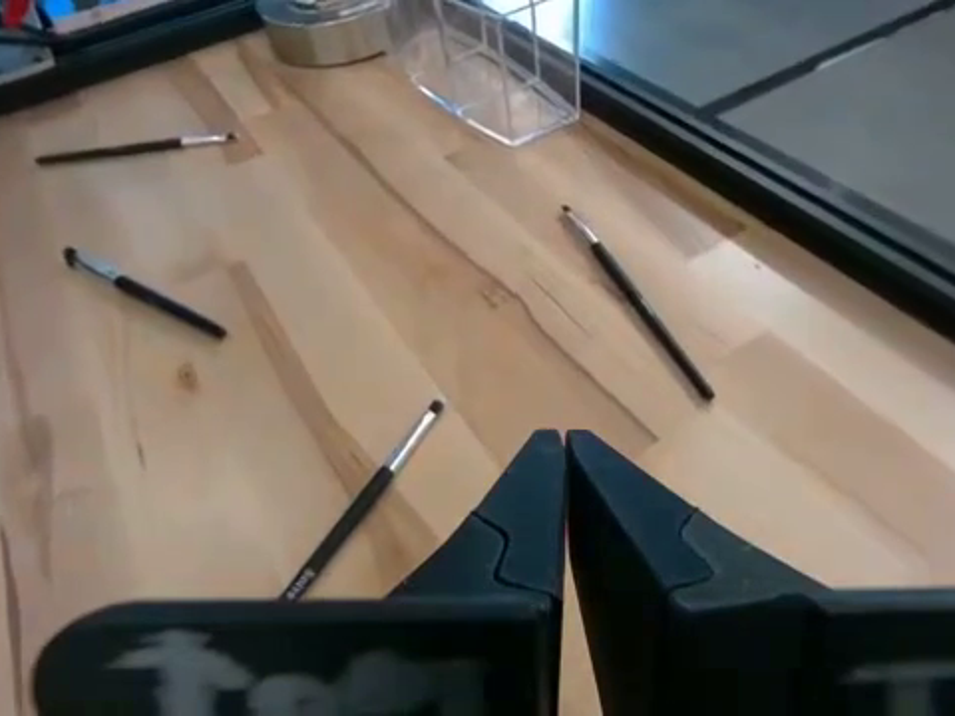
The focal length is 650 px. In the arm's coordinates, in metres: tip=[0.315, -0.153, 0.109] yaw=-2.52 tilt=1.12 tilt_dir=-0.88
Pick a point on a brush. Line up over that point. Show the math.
Brush: pixel (357, 512)
Going straight down, the gripper lands at: (603, 680)
Error right in the picture ≈ -0.085 m
Error up in the picture ≈ 0.060 m
Picture right, in the arm's axes = (cos(yaw), sin(yaw)) = (cos(-2.52), sin(-2.52)) = (-0.813, -0.582)
Picture up, in the arm's axes = (-sin(yaw), cos(yaw)) = (0.582, -0.813)
Move = error right * picture right + error up * picture up = -0.085 * (-0.813, -0.582) + 0.060 * (0.582, -0.813) = (0.104, 0.001) m
Target = tip + move = (0.315, -0.153) + (0.104, 0.001) = (0.419, -0.152) m
Distance to move = sqrt(0.104^2 + 0.001^2) = 0.104 m
Lined up before the move (within 0.02 m)? 0.104 >= 0.02, so no
